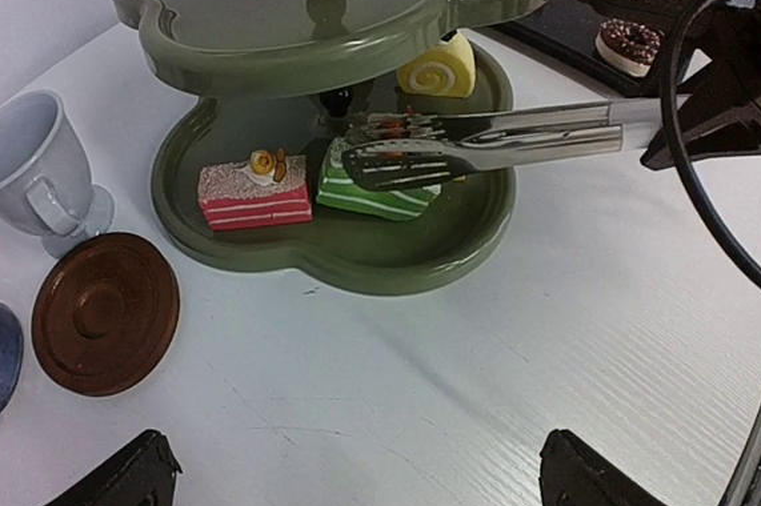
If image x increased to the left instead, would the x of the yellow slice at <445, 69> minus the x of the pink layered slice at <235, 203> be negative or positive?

negative

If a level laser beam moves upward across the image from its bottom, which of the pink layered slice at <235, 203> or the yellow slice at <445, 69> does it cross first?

the pink layered slice

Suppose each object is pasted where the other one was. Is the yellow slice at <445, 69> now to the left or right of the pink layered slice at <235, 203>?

left

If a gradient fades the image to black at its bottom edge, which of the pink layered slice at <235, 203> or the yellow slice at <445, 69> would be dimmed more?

the pink layered slice

